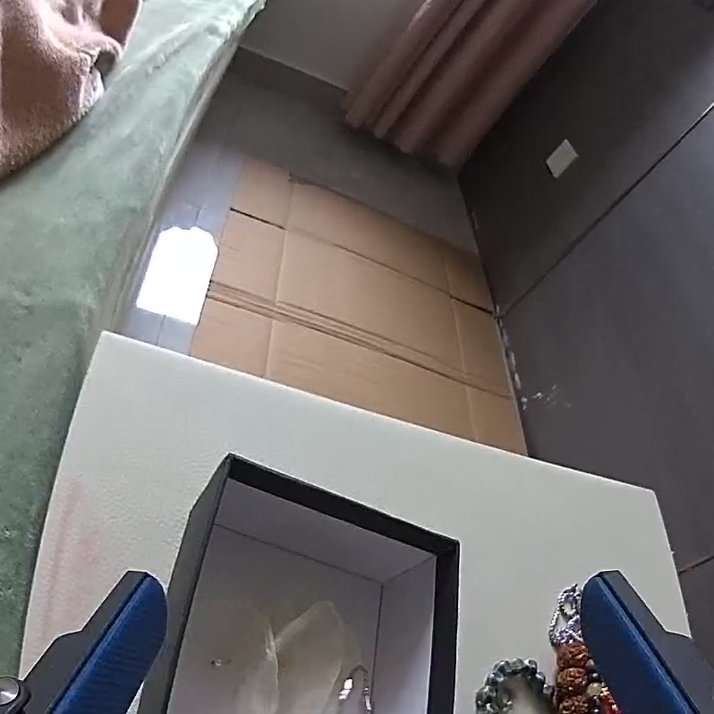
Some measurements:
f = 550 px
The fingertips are 11.1 cm off the table.
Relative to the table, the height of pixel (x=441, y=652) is 4.8 cm.
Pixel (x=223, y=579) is 0.0 cm above the table.
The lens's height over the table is 22.1 cm.
